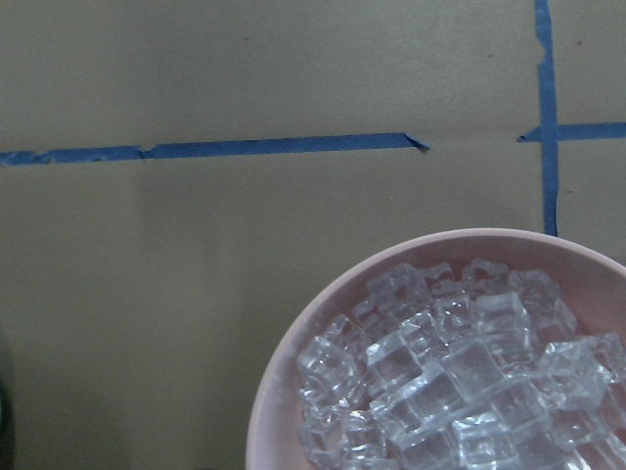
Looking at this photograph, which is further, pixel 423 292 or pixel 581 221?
pixel 581 221

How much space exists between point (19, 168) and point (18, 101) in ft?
0.161

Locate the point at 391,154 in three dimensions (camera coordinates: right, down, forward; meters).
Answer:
(0.051, -0.052, 0.296)

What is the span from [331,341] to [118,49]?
250 millimetres

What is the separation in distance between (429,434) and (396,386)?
0.028 m

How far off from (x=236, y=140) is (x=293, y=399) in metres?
0.171

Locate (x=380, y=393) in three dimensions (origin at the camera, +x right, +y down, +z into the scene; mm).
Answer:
(35, 84, 238)

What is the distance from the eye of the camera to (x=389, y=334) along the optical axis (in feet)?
0.794

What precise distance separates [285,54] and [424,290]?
0.183 m

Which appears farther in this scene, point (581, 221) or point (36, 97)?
point (36, 97)

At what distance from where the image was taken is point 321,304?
21.5 cm

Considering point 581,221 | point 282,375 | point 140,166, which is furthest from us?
point 140,166

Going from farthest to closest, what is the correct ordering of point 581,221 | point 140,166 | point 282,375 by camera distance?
point 140,166, point 581,221, point 282,375

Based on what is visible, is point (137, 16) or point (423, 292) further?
point (137, 16)

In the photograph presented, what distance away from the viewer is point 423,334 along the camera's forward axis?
0.235 meters

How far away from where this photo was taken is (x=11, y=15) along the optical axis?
32.8 cm

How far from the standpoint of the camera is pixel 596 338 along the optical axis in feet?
0.736

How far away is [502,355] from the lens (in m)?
0.230

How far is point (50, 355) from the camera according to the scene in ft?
1.026

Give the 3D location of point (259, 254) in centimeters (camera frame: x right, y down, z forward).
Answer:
(-3.6, 1.4, 30.2)

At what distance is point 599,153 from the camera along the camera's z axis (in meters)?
0.284

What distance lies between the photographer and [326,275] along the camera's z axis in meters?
0.297

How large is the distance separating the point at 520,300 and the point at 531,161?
0.103 m
